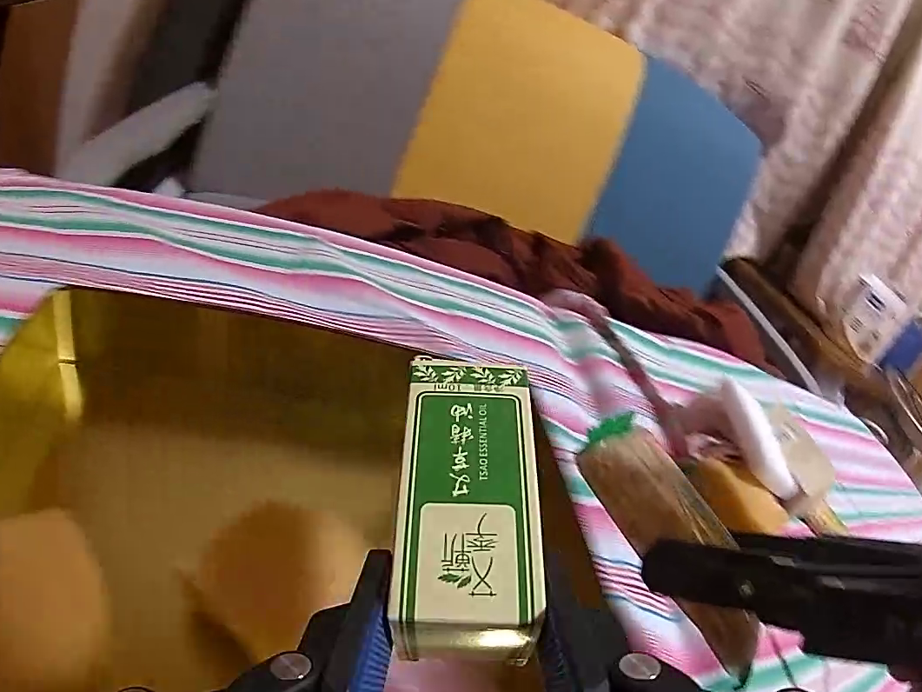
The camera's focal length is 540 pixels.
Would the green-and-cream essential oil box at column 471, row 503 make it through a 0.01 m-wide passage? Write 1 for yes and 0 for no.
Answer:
0
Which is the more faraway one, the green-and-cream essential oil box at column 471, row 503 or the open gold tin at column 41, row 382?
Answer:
the open gold tin
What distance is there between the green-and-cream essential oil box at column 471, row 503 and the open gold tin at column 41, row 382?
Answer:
24.6 cm
